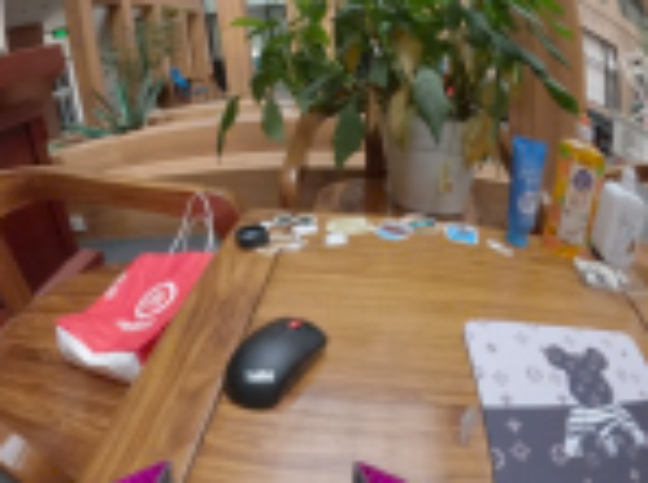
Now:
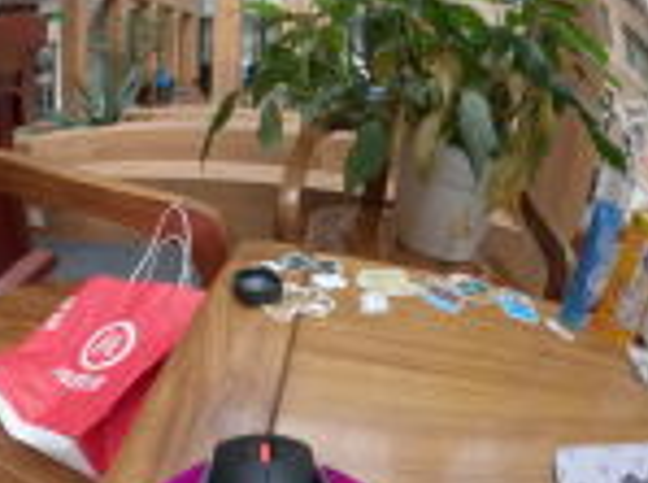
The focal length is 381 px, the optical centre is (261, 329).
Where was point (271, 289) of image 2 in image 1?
[261, 237]
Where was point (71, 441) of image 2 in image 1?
[132, 356]
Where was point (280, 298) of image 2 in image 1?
[267, 242]
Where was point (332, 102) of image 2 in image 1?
[318, 91]
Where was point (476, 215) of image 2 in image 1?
[455, 172]
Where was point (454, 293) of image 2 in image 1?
[403, 228]
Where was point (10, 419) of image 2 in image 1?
[85, 354]
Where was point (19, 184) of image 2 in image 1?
[69, 192]
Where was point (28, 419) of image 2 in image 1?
[99, 351]
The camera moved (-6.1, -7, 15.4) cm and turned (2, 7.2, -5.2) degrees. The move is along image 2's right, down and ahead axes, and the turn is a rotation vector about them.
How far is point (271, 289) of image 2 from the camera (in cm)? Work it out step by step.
Match in image 1: (261, 237)
Lens distortion: small
Corrected for the turn = (261, 237) rotated by (-2, -7.2, 5.2) degrees = (221, 249)
Disparity in x = 221 - 271 = -50 px
Pixels from centre = 221 - 261 = -40 px
Depth = (focal length × move right - pixels from centre × move ahead) / disparity = (381 × (-6.1) - (-40) × 15.4) / (-50) = (-2324.1 - (-616)) / (-50) = -1708.1 / (-50) = 34.2 cm
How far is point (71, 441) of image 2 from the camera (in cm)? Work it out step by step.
Match in image 1: (132, 356)
Lens distortion: too large to triangulate
Estimated depth ≈ 30.6 cm
